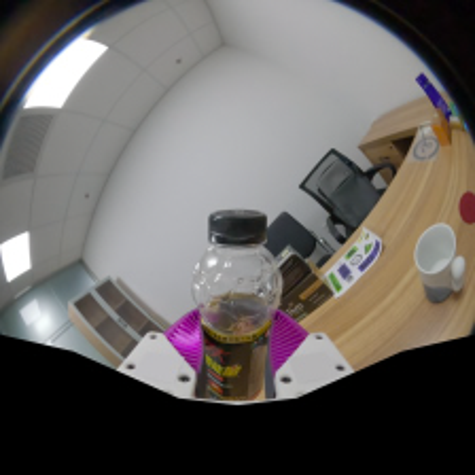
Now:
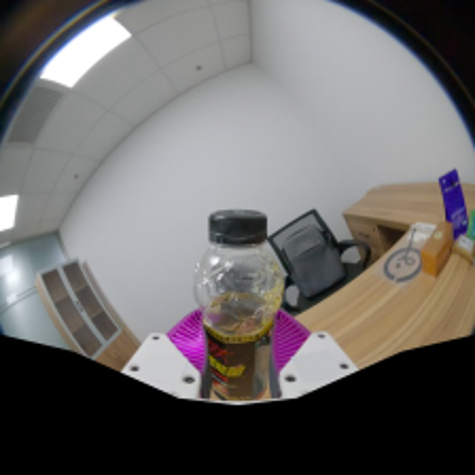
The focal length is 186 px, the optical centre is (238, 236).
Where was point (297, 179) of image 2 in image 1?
[306, 130]
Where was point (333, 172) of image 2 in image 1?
[335, 117]
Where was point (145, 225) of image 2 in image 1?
[172, 217]
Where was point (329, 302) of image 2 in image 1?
[387, 195]
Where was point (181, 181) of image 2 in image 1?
[196, 163]
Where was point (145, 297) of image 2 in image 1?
[190, 291]
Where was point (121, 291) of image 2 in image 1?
[164, 293]
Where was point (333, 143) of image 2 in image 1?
[325, 92]
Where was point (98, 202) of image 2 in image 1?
[117, 213]
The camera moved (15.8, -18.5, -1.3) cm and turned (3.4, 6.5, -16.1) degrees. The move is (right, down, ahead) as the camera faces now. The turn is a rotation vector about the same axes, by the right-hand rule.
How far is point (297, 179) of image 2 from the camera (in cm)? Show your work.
Match in image 1: (306, 130)
Lens distortion: too large to triangulate
Estimated depth ≈ 154.3 cm
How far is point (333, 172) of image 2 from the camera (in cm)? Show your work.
Match in image 1: (335, 117)
Lens distortion: too large to triangulate
Estimated depth ≈ 150.5 cm
